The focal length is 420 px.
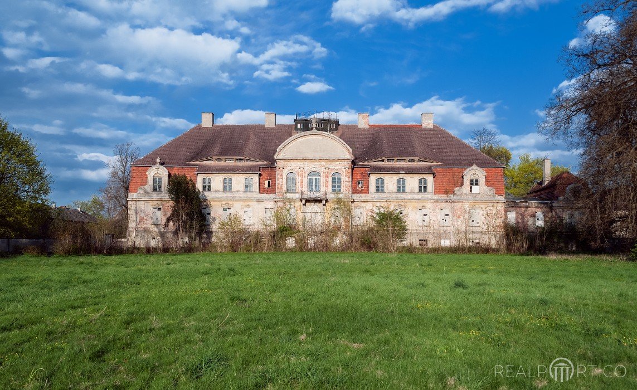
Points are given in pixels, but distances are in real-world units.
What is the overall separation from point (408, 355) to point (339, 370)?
1182mm

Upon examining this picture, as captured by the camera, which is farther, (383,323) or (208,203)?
(208,203)

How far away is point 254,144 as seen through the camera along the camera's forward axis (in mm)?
44188

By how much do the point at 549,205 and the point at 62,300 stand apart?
143ft

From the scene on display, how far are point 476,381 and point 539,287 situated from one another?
8.24 meters

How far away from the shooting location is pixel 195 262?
66.1 feet

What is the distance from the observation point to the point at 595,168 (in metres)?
22.7

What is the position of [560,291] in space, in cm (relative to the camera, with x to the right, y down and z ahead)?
(644, 257, 1121)

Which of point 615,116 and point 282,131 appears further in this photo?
point 282,131

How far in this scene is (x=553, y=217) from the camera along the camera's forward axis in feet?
137

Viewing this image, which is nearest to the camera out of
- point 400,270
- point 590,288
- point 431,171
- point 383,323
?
point 383,323

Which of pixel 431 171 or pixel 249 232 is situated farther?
pixel 431 171

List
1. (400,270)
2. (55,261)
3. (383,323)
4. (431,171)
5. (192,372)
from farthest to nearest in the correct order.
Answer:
(431,171)
(55,261)
(400,270)
(383,323)
(192,372)

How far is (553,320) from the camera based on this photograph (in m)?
7.91

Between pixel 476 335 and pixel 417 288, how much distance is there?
4641 mm

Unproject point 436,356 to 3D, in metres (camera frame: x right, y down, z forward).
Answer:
(1.65, 2.27, 5.90)

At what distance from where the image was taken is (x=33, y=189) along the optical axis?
33.6 metres

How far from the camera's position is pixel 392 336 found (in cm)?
688

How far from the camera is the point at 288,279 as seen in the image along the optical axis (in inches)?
526

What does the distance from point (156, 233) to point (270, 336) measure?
36781mm

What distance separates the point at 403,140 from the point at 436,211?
27.9 ft

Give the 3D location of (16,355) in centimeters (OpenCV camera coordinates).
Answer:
(-421, 225, 589)

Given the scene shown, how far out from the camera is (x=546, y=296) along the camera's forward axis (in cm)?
1040
